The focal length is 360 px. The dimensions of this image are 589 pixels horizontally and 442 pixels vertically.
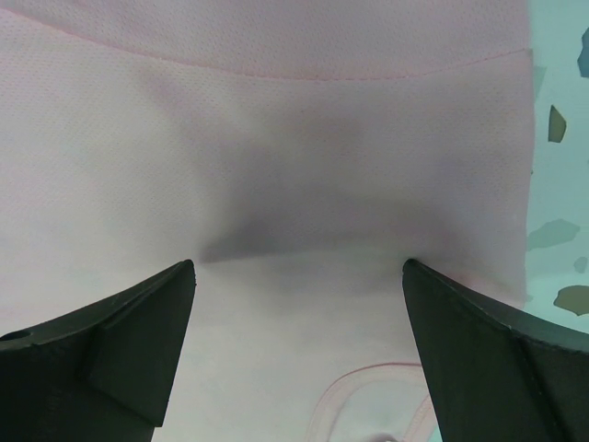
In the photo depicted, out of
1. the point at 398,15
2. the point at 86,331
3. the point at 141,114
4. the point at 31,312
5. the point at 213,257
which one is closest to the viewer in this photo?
the point at 86,331

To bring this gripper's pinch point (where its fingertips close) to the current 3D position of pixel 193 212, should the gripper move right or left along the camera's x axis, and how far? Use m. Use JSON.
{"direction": "left", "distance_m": 0.043}

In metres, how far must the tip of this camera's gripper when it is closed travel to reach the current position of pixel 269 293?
0.024

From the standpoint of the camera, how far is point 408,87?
0.115 m

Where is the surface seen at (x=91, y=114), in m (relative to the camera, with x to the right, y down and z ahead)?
(-0.076, -0.041, 0.130)

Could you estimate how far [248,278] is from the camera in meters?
0.162

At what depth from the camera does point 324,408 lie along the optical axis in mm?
207

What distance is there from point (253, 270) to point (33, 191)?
9.8cm

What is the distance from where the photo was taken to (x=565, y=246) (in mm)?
138

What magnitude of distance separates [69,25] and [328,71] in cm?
8.5

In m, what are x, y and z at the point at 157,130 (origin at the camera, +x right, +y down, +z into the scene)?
(-0.052, -0.035, 0.131)

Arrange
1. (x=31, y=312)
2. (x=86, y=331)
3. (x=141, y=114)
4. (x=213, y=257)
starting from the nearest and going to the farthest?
(x=86, y=331), (x=141, y=114), (x=213, y=257), (x=31, y=312)

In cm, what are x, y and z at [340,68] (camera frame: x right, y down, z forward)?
(1.2, -5.0, 11.4)

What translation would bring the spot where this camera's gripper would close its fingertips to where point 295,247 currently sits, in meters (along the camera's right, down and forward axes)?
(-0.001, -0.009, 0.002)

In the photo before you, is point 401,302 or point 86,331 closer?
point 86,331

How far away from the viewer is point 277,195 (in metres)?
0.139

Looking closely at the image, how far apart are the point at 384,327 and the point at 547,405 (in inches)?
4.20

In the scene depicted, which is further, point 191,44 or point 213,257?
point 213,257

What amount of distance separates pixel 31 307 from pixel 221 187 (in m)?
0.133

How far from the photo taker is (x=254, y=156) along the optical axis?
132 mm

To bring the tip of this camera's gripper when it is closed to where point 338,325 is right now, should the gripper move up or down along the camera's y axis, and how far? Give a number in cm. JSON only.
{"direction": "down", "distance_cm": 2.9}

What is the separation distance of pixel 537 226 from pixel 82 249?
19.1cm

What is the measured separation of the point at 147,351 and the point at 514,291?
0.469ft

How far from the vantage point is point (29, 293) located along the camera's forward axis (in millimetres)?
182

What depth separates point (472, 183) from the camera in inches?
5.10

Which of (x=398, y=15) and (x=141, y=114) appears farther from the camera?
(x=141, y=114)

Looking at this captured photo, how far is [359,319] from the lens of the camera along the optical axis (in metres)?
0.168
